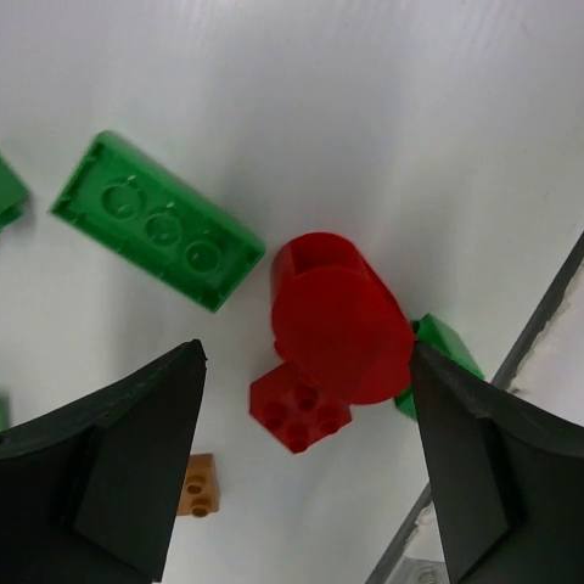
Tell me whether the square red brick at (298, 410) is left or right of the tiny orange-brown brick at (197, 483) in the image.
right
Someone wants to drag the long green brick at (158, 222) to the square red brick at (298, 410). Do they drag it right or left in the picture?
right
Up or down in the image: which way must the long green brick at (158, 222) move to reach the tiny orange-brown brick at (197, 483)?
down
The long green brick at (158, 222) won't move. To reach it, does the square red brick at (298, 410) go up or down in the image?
up
